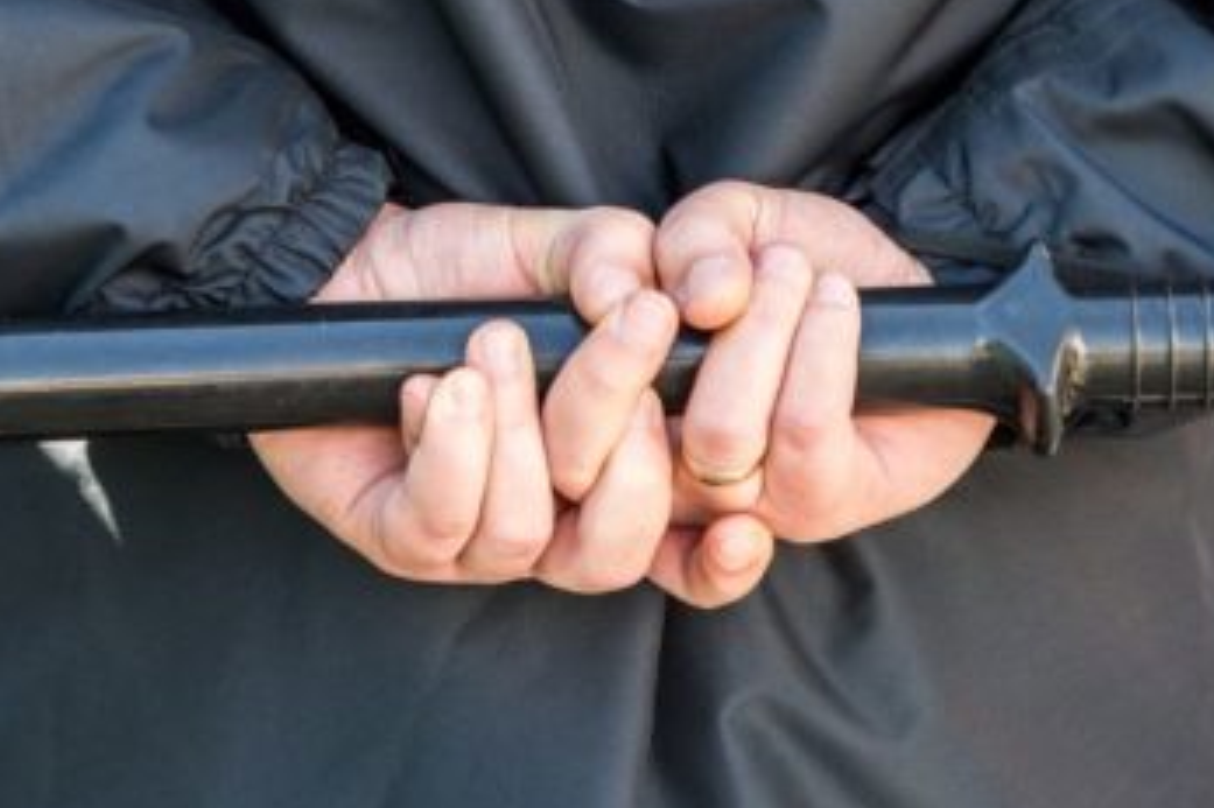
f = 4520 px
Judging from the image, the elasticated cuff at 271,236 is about 9 centimetres long.
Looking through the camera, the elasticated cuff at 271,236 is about 122 centimetres away.
